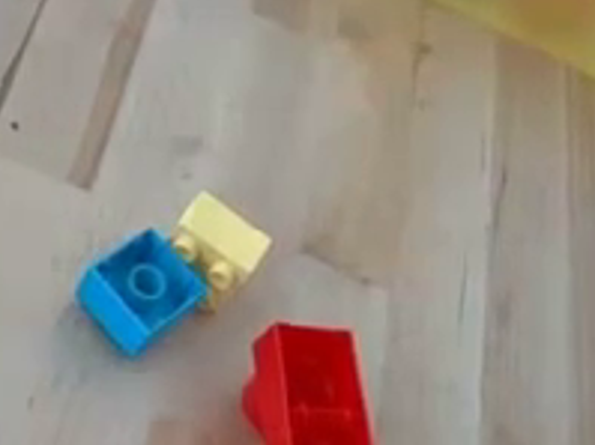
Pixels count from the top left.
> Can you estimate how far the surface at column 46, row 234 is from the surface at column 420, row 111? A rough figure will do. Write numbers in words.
twenty-one centimetres
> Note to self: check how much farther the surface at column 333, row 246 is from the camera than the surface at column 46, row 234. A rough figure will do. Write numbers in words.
six centimetres
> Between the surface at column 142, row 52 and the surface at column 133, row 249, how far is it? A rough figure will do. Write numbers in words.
twelve centimetres
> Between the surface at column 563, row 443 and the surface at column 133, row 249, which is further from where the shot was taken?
the surface at column 563, row 443
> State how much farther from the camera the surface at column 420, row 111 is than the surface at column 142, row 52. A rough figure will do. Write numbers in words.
six centimetres
